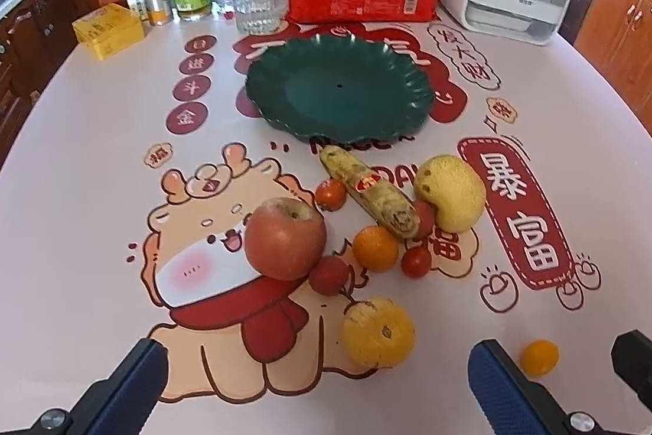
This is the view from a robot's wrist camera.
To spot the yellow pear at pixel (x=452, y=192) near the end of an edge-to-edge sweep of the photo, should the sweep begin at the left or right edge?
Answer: Left
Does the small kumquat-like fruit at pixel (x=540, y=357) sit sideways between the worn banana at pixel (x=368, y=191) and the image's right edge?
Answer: Yes
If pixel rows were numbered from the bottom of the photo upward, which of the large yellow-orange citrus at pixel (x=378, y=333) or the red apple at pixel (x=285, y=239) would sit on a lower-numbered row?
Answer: The large yellow-orange citrus
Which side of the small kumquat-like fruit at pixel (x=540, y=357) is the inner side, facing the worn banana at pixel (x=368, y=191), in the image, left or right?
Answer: Left
